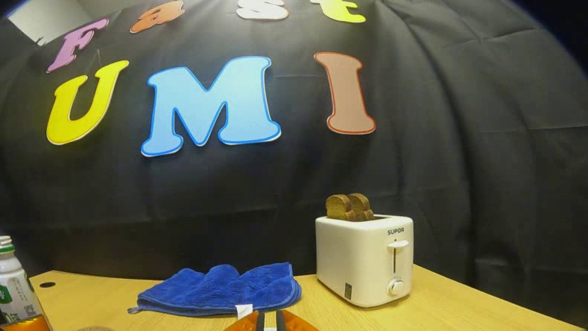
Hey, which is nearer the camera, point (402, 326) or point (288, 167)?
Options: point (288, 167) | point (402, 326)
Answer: point (402, 326)
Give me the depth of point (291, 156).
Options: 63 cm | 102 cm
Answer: 63 cm
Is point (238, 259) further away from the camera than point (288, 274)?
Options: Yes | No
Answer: Yes
